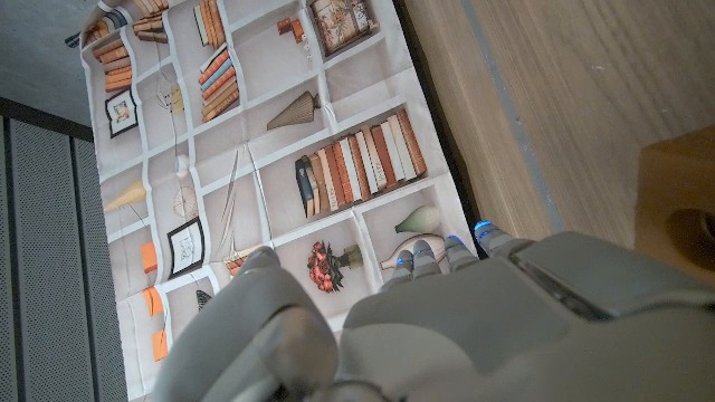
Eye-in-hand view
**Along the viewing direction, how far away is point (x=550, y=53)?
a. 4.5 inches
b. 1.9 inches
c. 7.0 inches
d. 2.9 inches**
c

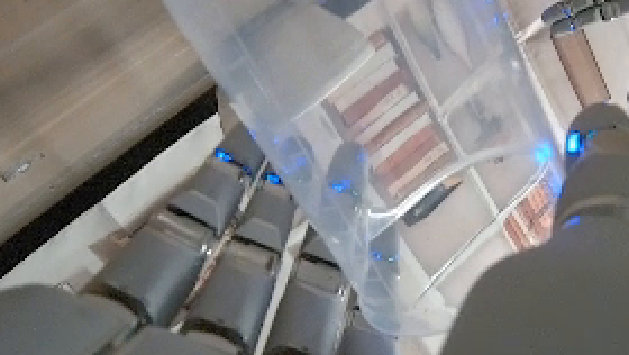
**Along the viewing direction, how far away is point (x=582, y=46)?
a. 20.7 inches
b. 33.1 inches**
b

